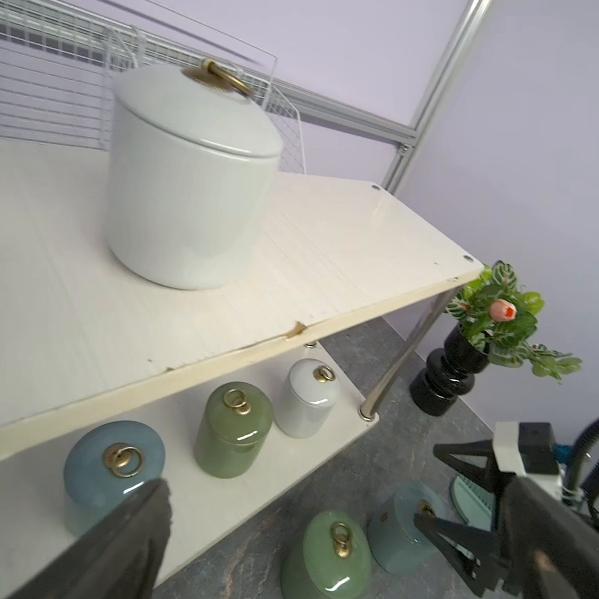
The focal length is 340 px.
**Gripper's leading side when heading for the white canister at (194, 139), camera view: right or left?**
left

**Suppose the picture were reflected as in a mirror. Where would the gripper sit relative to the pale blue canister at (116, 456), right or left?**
left

